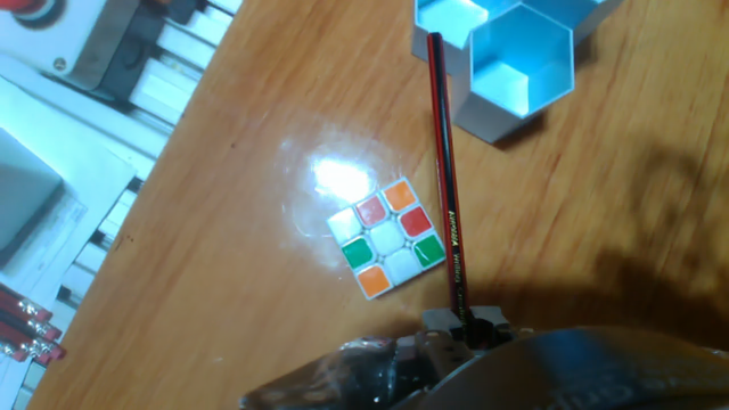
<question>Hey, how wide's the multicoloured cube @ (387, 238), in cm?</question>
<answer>5.4</answer>
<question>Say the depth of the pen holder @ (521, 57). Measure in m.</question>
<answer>0.338</answer>
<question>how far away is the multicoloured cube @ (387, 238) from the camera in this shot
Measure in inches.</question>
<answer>11.8</answer>
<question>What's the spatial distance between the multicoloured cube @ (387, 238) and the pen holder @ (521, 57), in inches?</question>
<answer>5.9</answer>
